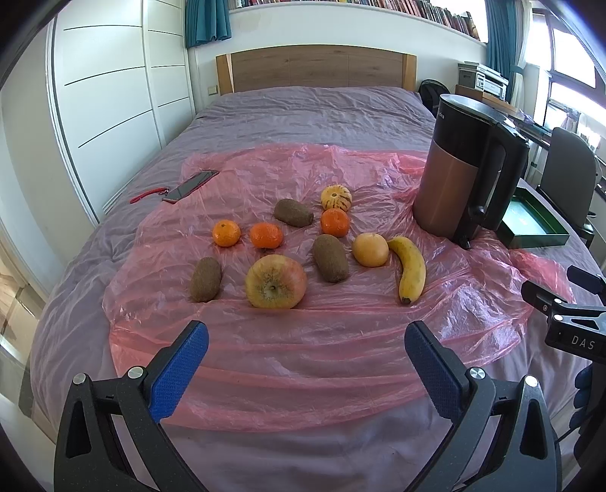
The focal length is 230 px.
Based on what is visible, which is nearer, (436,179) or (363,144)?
(436,179)

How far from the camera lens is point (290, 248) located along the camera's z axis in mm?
341

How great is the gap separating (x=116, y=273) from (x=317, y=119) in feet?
3.121

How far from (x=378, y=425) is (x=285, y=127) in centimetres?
91.9

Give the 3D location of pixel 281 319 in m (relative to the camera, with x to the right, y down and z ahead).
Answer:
(-0.024, 0.070, 0.248)

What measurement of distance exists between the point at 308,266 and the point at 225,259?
0.122 meters

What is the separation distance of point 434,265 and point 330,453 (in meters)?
0.271

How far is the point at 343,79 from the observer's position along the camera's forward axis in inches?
54.41

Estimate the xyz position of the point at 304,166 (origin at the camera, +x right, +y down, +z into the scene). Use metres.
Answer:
(0.001, -0.201, 0.495)

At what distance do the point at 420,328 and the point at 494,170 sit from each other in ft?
0.963

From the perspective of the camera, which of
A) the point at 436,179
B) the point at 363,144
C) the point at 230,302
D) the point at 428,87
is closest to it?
the point at 230,302

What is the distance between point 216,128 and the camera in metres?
0.911

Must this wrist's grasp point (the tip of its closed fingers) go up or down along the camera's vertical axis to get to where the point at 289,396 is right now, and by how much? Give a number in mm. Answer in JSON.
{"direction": "down", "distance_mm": 94}

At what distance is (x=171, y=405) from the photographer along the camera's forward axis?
0.065 metres

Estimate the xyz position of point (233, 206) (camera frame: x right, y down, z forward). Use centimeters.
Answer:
(-12.9, -9.0, 40.9)

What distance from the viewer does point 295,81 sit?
55.23 inches

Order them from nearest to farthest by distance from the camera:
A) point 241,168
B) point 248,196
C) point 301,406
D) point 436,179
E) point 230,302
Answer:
point 301,406, point 230,302, point 436,179, point 248,196, point 241,168

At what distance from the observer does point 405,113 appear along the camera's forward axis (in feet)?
3.589

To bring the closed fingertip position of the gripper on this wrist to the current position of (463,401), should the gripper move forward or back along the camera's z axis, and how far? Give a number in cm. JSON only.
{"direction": "back", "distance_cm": 7.9}

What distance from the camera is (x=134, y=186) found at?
1.854 ft

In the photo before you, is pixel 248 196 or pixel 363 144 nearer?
pixel 248 196

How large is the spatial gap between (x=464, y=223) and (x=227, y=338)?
38.8 centimetres

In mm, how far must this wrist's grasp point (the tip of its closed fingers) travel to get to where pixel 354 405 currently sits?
119

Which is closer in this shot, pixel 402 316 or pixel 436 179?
pixel 402 316

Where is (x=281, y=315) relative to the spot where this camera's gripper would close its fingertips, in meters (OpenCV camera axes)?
(-0.025, 0.031, 0.121)

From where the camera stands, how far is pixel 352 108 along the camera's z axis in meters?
1.114

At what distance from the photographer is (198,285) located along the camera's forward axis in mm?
279
